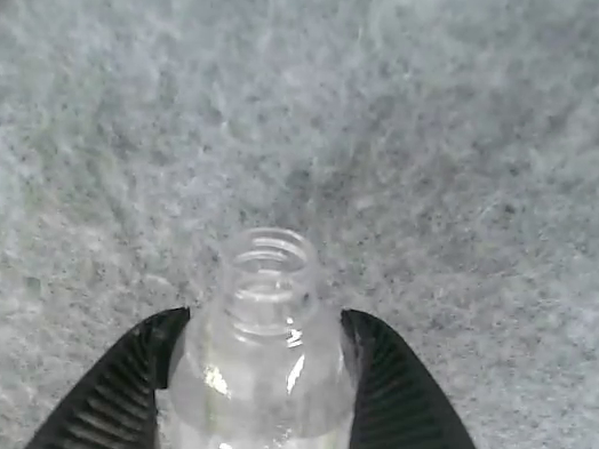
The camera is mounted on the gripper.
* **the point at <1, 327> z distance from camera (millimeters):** 163
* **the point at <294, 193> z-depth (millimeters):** 137
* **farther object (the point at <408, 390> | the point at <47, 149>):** point at <47, 149>
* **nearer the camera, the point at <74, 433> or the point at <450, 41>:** point at <74, 433>
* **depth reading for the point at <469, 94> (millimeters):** 123
